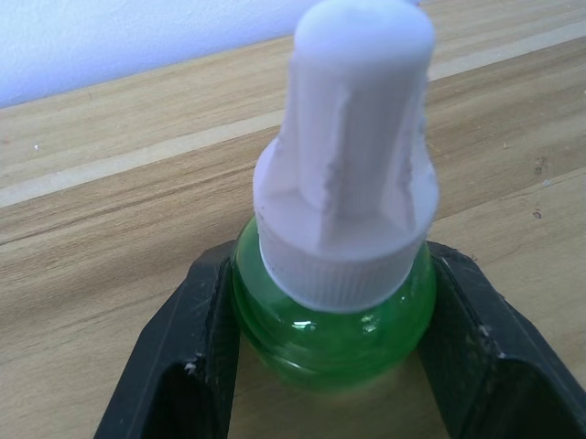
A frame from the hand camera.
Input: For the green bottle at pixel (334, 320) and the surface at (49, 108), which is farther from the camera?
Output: the surface at (49, 108)
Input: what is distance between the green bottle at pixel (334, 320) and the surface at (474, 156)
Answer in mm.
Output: 91 mm
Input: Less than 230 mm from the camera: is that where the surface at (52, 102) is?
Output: yep
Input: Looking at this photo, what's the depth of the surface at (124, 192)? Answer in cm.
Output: 12.1 cm
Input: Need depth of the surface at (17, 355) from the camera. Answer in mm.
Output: 92 mm
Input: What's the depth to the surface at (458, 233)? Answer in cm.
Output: 10.8 cm
